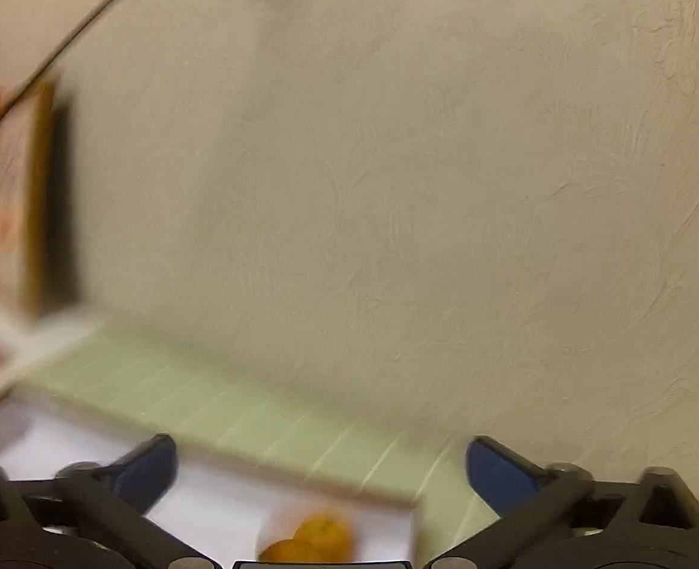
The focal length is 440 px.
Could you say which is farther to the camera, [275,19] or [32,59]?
[32,59]

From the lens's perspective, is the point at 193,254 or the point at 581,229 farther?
the point at 193,254

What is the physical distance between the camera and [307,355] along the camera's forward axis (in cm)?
40.3

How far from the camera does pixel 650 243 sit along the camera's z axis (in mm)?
250

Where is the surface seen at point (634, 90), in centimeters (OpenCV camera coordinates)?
(18.6, -13.1, 23.0)

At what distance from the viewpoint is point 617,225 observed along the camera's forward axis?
10.19 inches

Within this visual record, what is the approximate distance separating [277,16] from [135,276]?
0.339m

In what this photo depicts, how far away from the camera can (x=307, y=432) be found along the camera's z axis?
342mm

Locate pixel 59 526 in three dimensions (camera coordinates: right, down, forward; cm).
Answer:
(-5.9, 4.8, 6.7)

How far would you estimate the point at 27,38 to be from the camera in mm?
535

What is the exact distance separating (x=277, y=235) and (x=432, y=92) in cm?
17.9

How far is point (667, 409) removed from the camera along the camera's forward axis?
0.260m

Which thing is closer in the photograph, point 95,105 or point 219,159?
point 219,159

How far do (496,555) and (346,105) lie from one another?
0.326 metres

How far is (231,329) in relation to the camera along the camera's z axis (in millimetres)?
441

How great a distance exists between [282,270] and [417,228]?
0.131 m

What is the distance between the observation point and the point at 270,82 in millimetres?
354

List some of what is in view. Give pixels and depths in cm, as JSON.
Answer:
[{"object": "box", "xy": [216, 504], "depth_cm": 25.7}]
